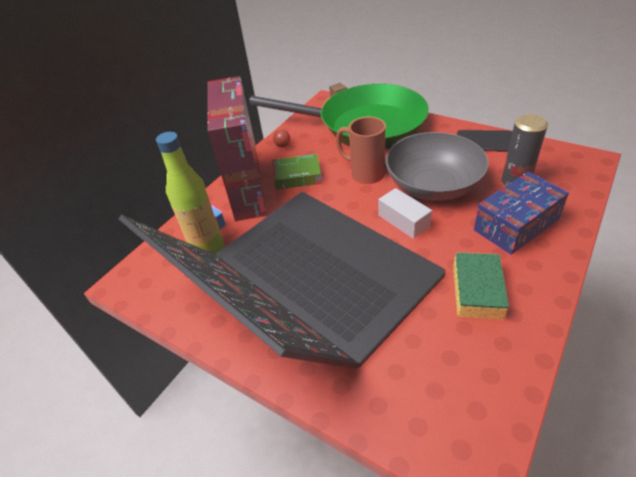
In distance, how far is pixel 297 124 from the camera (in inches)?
43.46

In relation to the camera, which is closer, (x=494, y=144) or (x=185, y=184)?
(x=185, y=184)

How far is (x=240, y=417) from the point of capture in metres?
1.38

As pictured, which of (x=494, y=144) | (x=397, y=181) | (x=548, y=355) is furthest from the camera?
(x=494, y=144)

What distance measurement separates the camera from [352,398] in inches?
23.91

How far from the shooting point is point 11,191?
869 millimetres

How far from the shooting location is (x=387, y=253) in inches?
30.20

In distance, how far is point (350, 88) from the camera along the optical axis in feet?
3.66

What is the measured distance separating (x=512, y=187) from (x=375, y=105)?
1.506 ft

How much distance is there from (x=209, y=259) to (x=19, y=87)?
48.8 centimetres

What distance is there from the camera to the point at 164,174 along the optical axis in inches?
46.36

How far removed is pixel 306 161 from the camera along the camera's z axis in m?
0.95

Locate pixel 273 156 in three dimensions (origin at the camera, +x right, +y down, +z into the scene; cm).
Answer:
(-9.7, -18.1, 101.9)

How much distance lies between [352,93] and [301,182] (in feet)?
1.07

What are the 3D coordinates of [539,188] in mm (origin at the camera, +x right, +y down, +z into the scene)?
(369, -84, 772)

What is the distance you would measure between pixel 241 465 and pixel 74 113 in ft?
3.25

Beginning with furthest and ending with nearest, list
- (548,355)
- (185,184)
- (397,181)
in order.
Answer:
(397,181) → (185,184) → (548,355)

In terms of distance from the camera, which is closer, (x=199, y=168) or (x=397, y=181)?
(x=397, y=181)

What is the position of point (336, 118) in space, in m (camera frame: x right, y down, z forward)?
(0.044, -0.284, 1.096)

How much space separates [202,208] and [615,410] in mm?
1275

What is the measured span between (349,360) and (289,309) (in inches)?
5.44

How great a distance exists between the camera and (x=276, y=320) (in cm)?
57.1
